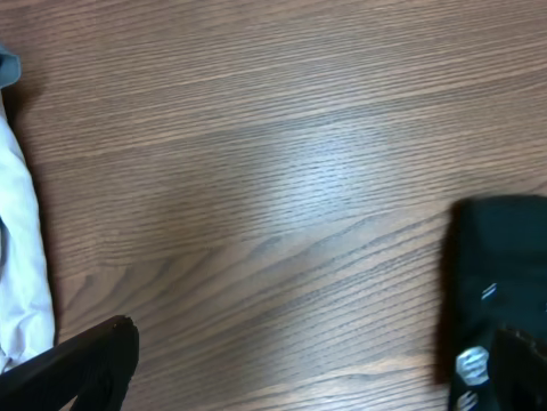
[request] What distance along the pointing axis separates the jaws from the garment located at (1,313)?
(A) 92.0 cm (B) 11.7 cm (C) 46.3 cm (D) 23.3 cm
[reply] (B) 11.7 cm
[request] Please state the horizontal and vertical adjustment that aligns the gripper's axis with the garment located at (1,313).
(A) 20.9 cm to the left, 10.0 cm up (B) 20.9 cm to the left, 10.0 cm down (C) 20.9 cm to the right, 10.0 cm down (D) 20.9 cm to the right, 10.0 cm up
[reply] (B) 20.9 cm to the left, 10.0 cm down
